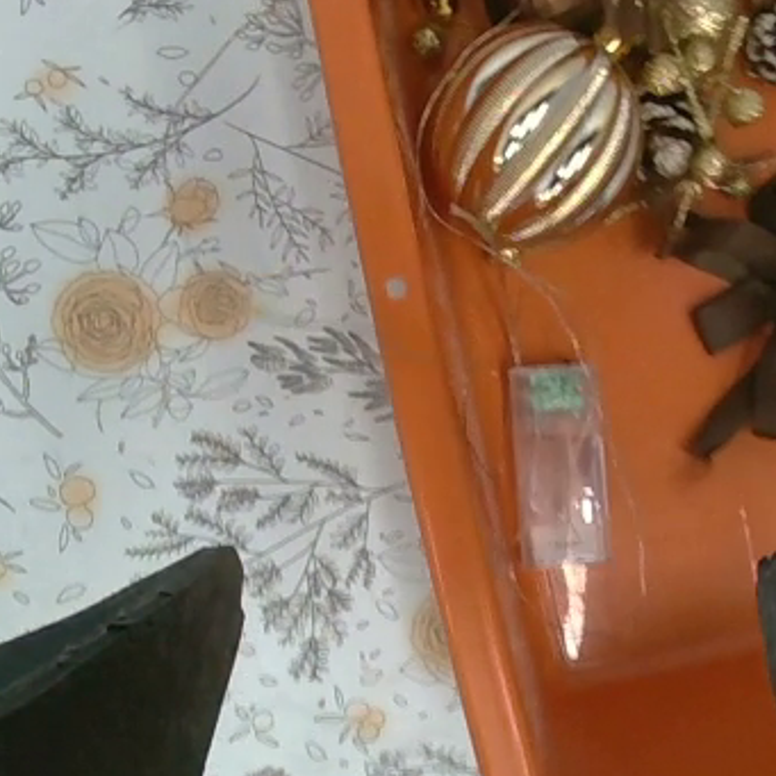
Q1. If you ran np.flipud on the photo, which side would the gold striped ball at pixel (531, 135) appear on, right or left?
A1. right

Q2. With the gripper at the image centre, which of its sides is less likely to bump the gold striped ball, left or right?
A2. left

